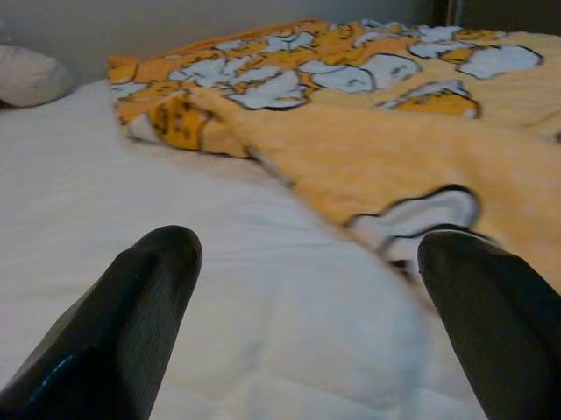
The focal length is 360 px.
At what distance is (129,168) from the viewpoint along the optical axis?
19.93 inches

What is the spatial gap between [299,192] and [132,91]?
0.638m

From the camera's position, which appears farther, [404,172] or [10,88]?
[10,88]

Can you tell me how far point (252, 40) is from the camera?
109.2 centimetres

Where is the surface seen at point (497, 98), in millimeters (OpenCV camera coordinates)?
(298, -157, 489)

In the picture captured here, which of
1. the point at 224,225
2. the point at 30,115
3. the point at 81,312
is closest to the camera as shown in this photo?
the point at 81,312

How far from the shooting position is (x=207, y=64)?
0.923 m

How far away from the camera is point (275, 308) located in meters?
0.268

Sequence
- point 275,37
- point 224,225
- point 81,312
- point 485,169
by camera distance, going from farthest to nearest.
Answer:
point 275,37, point 224,225, point 485,169, point 81,312

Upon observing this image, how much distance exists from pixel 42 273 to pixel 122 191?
145 millimetres

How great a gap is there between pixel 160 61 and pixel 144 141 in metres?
0.540

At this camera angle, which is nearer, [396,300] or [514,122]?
[396,300]

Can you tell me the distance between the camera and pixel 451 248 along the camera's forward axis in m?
0.090

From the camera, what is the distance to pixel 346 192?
344 millimetres

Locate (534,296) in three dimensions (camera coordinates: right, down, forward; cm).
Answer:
(4.6, 1.6, 6.5)

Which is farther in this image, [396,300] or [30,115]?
[30,115]

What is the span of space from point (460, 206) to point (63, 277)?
14.29 inches

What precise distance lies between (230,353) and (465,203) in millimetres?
224

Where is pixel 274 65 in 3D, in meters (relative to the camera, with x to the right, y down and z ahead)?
(-0.020, -0.338, 0.817)

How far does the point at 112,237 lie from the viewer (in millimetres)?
372

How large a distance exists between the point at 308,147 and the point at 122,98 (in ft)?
1.931

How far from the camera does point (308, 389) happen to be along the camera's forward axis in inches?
8.94

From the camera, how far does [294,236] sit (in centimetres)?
32.7
